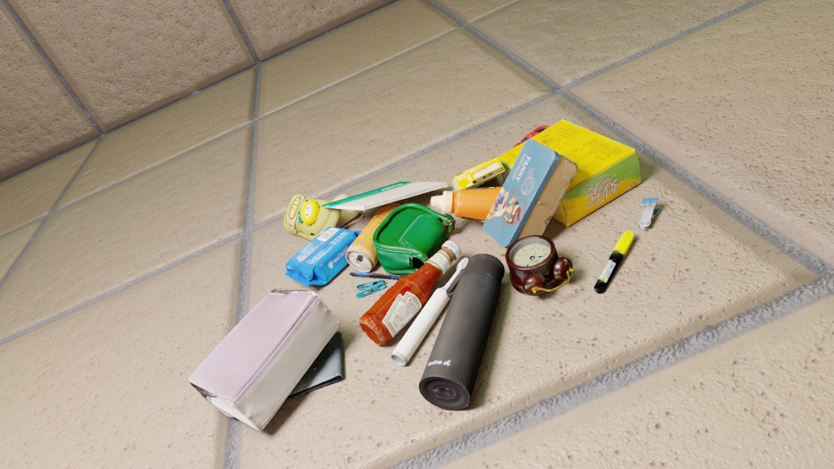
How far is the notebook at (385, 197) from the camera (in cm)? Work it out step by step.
Edge pixels: (323, 205), (447, 183)
Actual size across the view ≈ 25.2 cm
Apparent size = √((447 − 323)² + (205 − 183)²) = 126 px
Focal length ≈ 600 px
Depth = focal length × actual size ÷ apparent size = 600 × 25.2 ÷ 126 = 120.0 cm
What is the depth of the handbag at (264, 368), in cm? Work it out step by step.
Edge pixels: (320, 297), (219, 410)
Actual size across the view ≈ 22.8 cm
Apparent size = √((320 − 219)² + (410 − 297)²) = 152 px
Depth = focal length × actual size ÷ apparent size = 600 × 22.8 ÷ 152 = 90.0 cm
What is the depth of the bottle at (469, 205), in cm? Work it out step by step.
Edge pixels: (429, 204), (495, 201)
Actual size across the view ≈ 11.5 cm
Apparent size = √((495 − 429)² + (204 − 201)²) = 66 px
Depth = focal length × actual size ÷ apparent size = 600 × 11.5 ÷ 66 = 104.5 cm
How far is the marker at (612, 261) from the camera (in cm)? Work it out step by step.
Edge pixels: (631, 231), (597, 292)
Actual size across the view ≈ 10.2 cm
Apparent size = √((631 − 597)² + (292 − 231)²) = 70 px
Depth = focal length × actual size ÷ apparent size = 600 × 10.2 ÷ 70 = 87.4 cm
